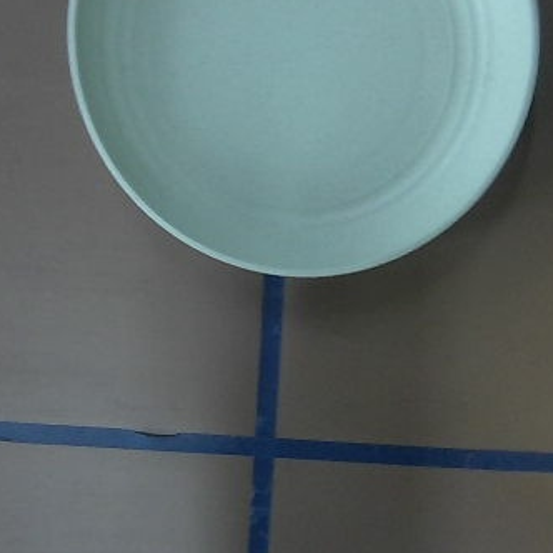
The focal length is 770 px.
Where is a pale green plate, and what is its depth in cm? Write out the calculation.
Position in the image: (305, 75)
Edge pixels: (75, 89), (532, 89)
Apparent size = 532 - 75 = 457 px
True size: about 19.2 cm
Distance = focal length * true size / apparent size = 770 * 19.2 / 457 = 32.4 cm
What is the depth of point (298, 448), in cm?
37.1
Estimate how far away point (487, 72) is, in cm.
33.0
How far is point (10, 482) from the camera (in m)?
0.371
